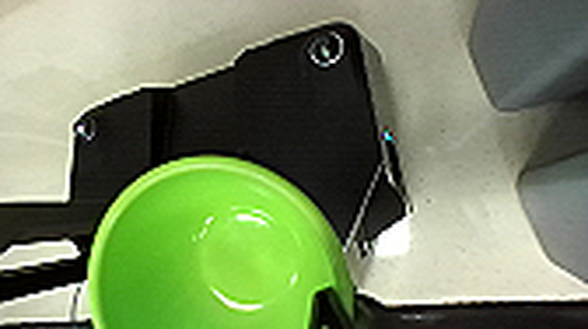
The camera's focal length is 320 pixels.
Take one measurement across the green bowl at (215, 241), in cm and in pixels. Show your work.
Physical size ≈ 12.0 cm
Endpoints: (96, 241), (337, 241)
Size in pixels = 337 - 96 = 241 px
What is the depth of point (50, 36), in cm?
117.5
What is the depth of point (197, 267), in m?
0.181
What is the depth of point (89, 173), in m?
0.654
